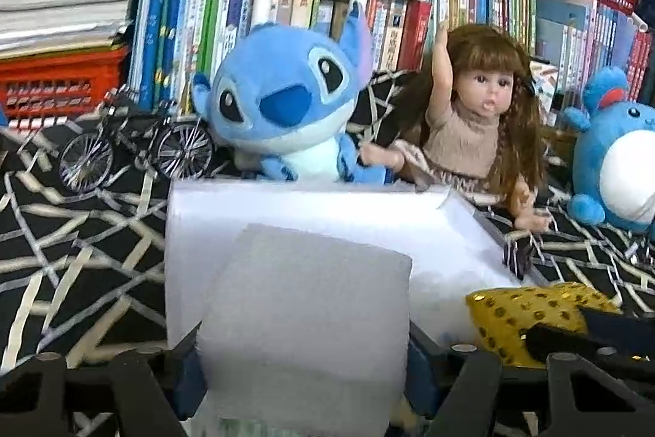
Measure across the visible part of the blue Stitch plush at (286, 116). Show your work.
Physical size ≈ 15.5 cm
Opposite edges: (276, 24), (294, 179)
Apparent size = √((294 - 276)² + (179 - 24)²) = 156 px
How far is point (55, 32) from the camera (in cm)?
38.3
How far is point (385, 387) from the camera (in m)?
0.116
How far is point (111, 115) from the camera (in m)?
0.431
